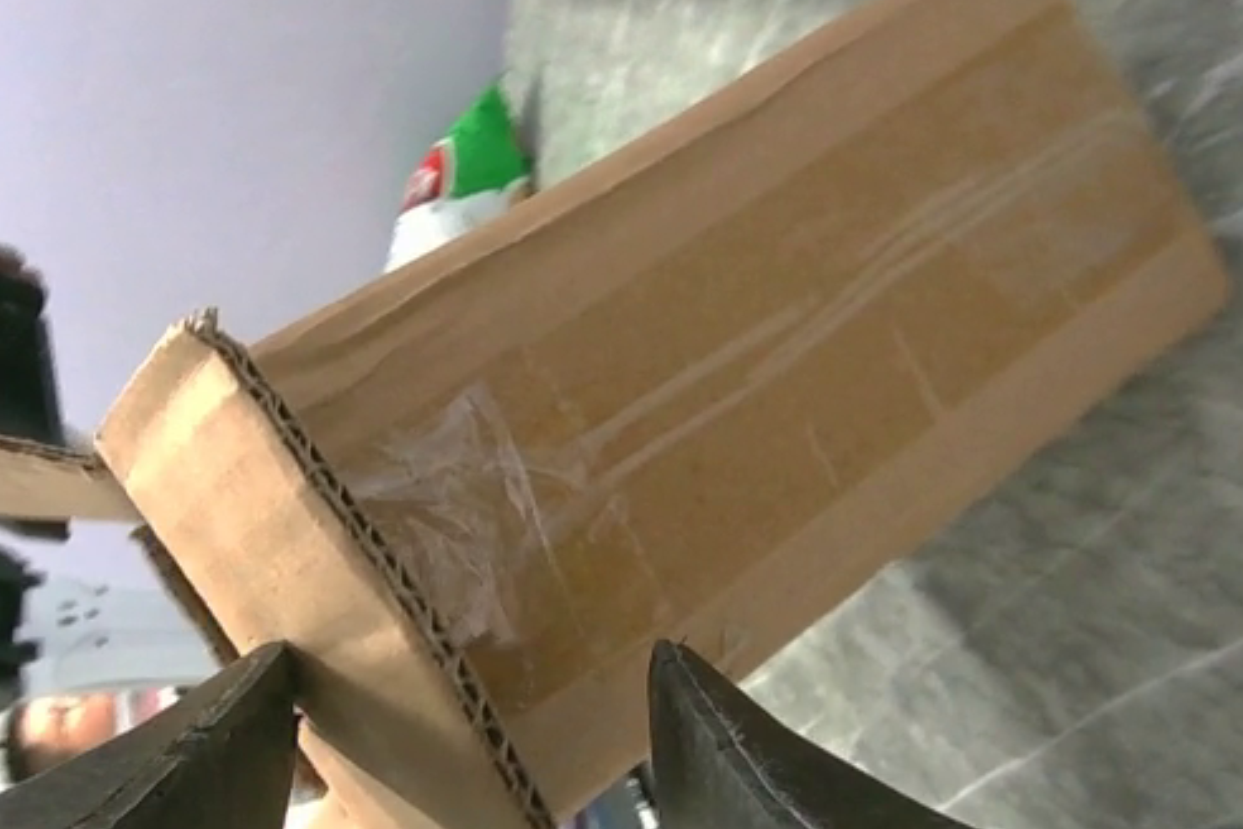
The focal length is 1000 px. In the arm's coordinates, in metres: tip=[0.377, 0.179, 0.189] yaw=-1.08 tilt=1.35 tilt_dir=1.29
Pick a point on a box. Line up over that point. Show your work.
Box: at (668, 405)
Where the gripper would land: (473, 663)
Error right in the picture ≈ -0.015 m (measured in the arm's xy plane; from this camera angle, the point appears right of the landing spot)
Error up in the picture ≈ 0.038 m
Picture right, in the arm's axes = (cos(yaw), sin(yaw)) = (cos(-1.08), sin(-1.08)) = (0.471, -0.882)
Picture up, in the arm's axes = (-sin(yaw), cos(yaw)) = (0.882, 0.471)
Move = error right · picture right + error up · picture up = -0.015 · (0.471, -0.882) + 0.038 · (0.882, 0.471) = (0.026, 0.031) m
Goal = tip + move = (0.377, 0.179) + (0.026, 0.031) = (0.403, 0.210) m
Distance to move = √(0.026² + 0.031²) = 0.040 m
Lined up before moving (within 0.02 m)? 0.040 ≥ 0.02, so no
